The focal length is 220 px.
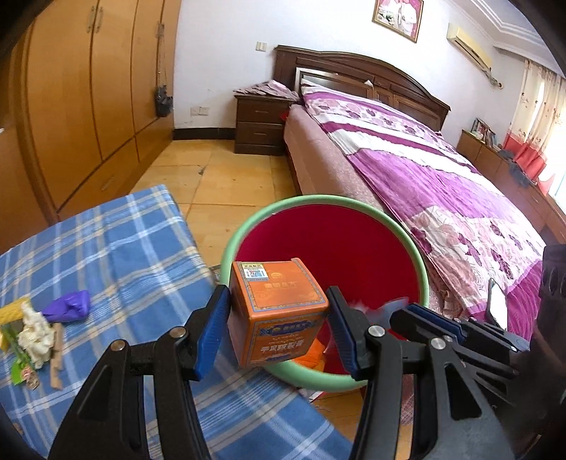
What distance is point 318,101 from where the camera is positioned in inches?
56.27

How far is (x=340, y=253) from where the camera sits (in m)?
0.349

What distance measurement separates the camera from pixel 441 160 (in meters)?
1.050

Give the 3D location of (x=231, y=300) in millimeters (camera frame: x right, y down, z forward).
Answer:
(-27, 37, 116)

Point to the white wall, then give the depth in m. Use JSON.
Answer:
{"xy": [219, 64], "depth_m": 1.436}

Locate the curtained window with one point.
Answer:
(541, 117)

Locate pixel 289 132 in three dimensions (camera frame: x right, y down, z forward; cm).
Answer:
(6.7, -73.4, 145.3)

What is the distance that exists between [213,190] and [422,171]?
1.174 m

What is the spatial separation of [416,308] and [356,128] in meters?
1.197

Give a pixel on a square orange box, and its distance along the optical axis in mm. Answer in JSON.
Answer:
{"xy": [278, 308], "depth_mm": 96}

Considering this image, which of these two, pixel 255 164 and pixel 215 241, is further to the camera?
pixel 255 164

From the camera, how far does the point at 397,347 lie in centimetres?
6.3

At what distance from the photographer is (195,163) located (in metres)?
1.549

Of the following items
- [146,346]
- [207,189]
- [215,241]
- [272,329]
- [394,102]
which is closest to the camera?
[146,346]

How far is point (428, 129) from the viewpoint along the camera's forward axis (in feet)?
5.478

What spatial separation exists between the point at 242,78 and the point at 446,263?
6.613 ft

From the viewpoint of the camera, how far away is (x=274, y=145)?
1.728m

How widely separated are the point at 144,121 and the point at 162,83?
1.391 ft

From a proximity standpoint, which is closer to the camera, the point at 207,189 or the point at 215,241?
the point at 215,241

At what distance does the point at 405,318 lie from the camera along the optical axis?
0.128 m
